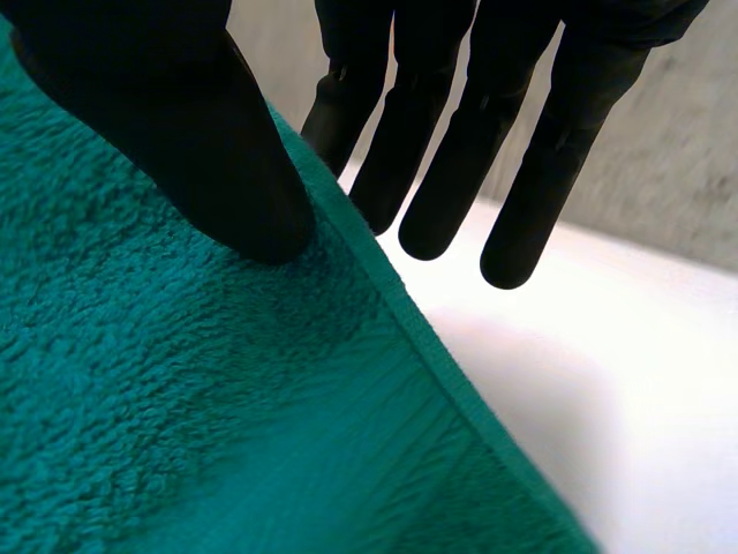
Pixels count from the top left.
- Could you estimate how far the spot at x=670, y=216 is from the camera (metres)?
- 0.437 m
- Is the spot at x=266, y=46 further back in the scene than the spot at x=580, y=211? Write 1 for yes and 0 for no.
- 1
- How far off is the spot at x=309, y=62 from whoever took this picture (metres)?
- 0.694 m
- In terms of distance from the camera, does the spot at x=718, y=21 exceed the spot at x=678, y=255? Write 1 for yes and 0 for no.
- 0
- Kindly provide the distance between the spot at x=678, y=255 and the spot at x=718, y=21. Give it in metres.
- 0.203 m
